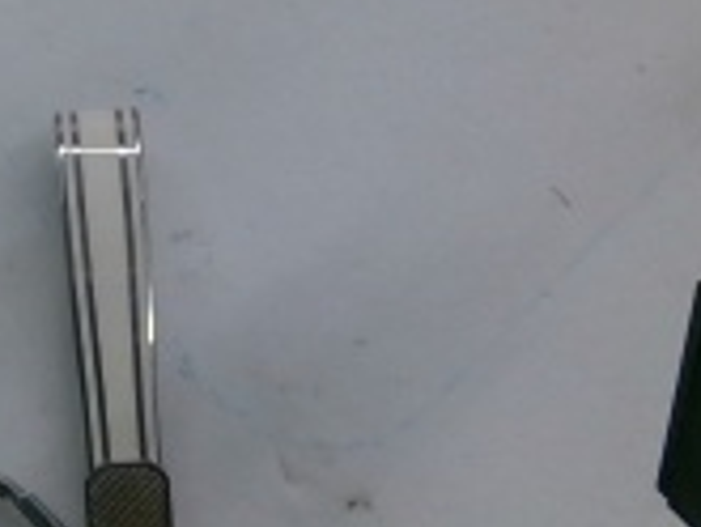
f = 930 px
> In this picture, how far from the camera is the point at (384, 78)?
A) 22.3 cm B) 11.1 cm C) 44.8 cm
A)
> Which one is farther, camera-wise: the point at (626, 308) or the keychain at (112, 312)?
A) the point at (626, 308) B) the keychain at (112, 312)
A)
> distance camera the point at (325, 342)
A) 20.0 cm B) 13.0 cm C) 30.7 cm D) 47.2 cm
A)
